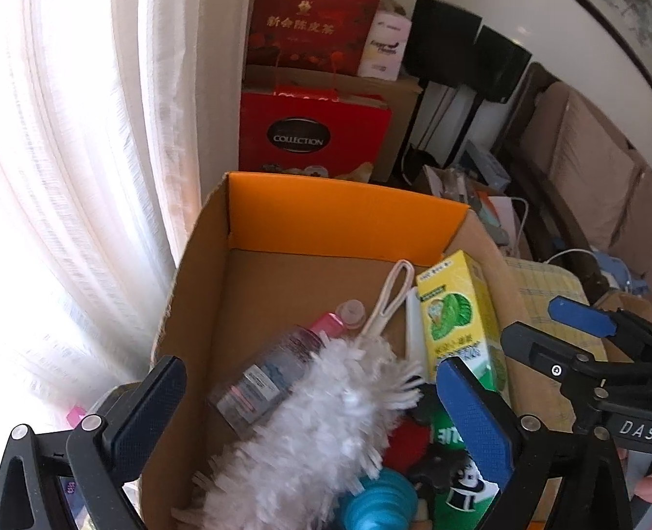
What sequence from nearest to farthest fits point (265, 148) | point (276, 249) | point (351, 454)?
point (351, 454)
point (276, 249)
point (265, 148)

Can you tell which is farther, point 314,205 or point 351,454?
point 314,205

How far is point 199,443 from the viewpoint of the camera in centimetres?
18.0

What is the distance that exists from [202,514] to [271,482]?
0.047 m

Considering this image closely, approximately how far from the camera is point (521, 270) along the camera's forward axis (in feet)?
1.264

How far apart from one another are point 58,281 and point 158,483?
255 millimetres

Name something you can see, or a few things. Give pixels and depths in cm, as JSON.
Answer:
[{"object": "blue ribbed collapsible funnel", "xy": [375, 509], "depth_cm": 13.2}, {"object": "pink cap", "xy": [327, 326], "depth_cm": 23.8}, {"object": "open box", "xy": [341, 217], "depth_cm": 28.0}, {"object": "fluffy white microfibre duster", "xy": [307, 452], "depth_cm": 14.3}]

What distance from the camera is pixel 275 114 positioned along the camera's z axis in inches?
18.84

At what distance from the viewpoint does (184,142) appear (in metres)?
0.206

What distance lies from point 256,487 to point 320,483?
36mm

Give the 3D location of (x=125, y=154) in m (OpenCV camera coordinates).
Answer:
(-0.170, -0.096, 0.202)

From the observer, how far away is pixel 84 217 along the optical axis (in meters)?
0.204

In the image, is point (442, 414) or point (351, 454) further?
point (442, 414)

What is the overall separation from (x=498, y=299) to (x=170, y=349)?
0.866ft

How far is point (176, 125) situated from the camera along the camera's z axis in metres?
0.190

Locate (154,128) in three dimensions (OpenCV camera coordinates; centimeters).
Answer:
(-12.7, -10.5, 18.2)

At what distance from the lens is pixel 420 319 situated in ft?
0.862

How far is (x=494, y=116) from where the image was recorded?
923mm
